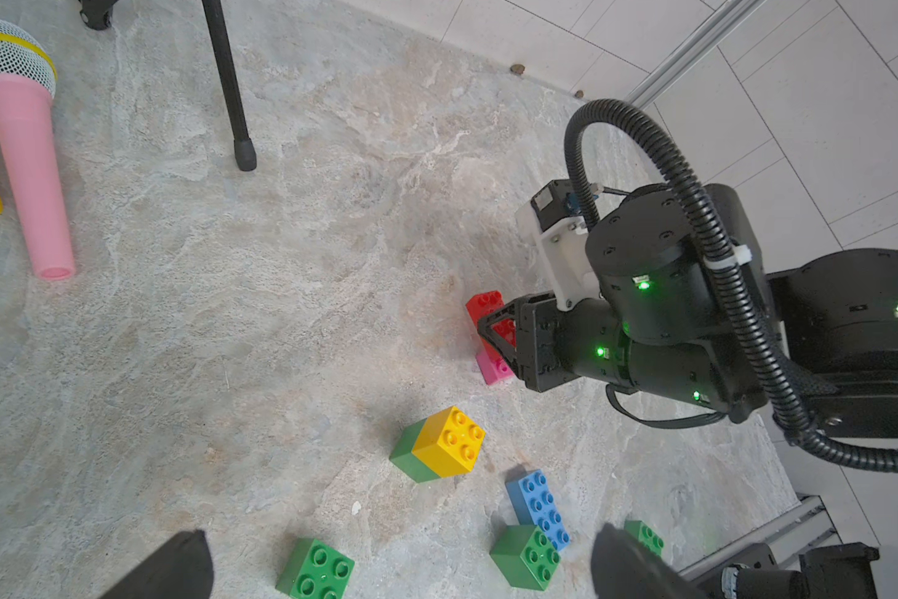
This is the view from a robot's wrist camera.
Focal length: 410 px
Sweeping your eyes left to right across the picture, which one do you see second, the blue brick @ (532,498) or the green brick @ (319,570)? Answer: the blue brick
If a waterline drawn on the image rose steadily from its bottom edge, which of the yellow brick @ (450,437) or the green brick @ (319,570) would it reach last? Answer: the yellow brick
